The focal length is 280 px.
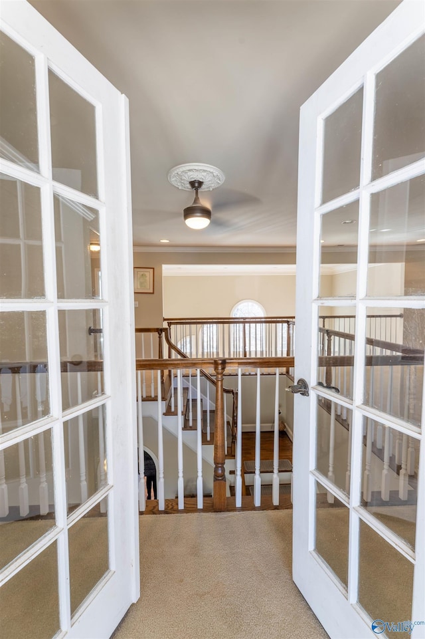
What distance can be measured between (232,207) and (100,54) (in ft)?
7.41

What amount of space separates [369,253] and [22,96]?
109cm

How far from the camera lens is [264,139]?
6.17 ft

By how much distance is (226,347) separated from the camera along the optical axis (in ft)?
22.0

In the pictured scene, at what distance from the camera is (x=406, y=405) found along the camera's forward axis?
770mm

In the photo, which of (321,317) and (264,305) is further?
(264,305)

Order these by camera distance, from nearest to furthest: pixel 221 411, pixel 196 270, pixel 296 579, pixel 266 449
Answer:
pixel 296 579 < pixel 221 411 < pixel 266 449 < pixel 196 270

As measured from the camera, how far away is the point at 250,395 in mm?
5664

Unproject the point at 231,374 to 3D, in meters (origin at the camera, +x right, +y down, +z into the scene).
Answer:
(0.36, 1.04, 5.28)

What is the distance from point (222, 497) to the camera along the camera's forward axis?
1752 millimetres

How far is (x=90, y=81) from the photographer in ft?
3.02

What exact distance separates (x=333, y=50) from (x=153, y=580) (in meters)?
2.45

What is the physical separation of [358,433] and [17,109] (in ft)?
4.51

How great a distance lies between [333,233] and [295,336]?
0.44 metres

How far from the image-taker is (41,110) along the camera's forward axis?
78 cm

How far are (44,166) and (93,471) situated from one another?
1.01 metres

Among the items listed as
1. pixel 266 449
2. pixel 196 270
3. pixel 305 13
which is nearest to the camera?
pixel 305 13

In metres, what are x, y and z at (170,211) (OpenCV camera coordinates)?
(-0.51, -1.32, 3.41)

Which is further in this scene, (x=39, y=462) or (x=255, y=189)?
(x=255, y=189)

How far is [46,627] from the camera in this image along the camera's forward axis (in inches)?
33.0

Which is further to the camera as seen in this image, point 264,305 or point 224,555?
point 264,305

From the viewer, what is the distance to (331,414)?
41.8 inches

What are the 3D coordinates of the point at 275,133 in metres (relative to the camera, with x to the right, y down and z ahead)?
(0.41, -1.20, 1.80)
